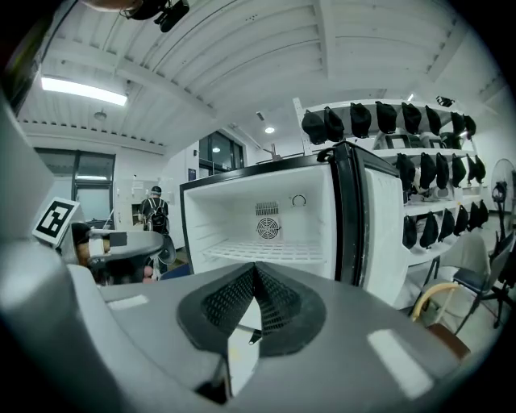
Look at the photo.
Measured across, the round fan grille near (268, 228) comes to 9.6cm.
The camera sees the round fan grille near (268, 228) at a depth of 50.0cm.
